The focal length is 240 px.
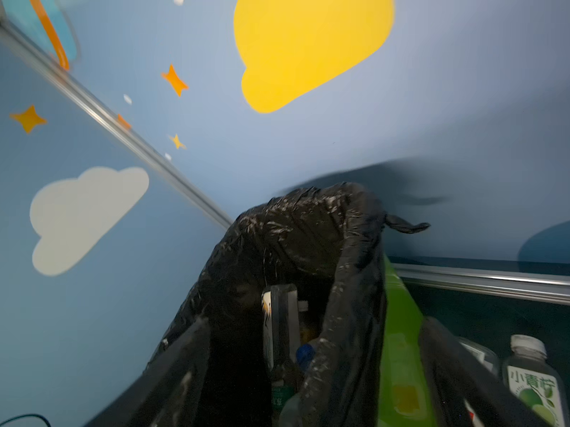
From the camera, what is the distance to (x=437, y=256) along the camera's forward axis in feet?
1.622

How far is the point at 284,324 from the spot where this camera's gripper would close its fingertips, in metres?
0.413

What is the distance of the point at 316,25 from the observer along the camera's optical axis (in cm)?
25.9

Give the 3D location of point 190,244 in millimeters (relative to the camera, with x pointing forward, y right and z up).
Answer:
(823, -300, -89)

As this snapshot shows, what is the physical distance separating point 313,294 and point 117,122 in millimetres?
667

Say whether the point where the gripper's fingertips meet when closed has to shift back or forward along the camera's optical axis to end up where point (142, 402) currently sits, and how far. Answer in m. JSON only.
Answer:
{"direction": "back", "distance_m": 0.029}

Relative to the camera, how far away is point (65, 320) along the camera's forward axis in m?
0.640

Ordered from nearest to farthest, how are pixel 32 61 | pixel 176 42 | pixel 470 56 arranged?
pixel 470 56 < pixel 176 42 < pixel 32 61

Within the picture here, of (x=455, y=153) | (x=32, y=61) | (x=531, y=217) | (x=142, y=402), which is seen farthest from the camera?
(x=32, y=61)

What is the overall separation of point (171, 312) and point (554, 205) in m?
0.899

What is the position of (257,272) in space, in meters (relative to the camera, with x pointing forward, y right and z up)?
(0.489, -0.052, -0.106)

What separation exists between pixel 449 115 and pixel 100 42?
605 millimetres

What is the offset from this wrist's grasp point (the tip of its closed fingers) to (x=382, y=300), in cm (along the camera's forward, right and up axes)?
(15.6, 9.7, -4.3)

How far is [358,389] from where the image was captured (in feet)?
0.668

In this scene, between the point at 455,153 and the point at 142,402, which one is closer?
the point at 142,402

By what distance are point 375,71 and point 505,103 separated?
141mm

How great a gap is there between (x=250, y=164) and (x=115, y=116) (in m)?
0.419

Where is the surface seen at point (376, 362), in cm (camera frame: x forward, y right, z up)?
(23.4, 8.9, -13.3)

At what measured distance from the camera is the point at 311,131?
1.271 feet

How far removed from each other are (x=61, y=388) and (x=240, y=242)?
0.558 metres

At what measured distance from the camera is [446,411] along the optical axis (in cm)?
7.6

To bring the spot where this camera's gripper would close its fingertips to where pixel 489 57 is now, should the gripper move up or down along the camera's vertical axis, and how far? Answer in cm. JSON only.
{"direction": "up", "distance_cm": 18.5}

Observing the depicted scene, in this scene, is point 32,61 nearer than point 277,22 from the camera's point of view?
No

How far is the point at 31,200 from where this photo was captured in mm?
608

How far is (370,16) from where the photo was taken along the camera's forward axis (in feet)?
0.747

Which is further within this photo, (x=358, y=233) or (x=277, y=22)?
(x=277, y=22)

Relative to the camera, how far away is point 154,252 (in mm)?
759
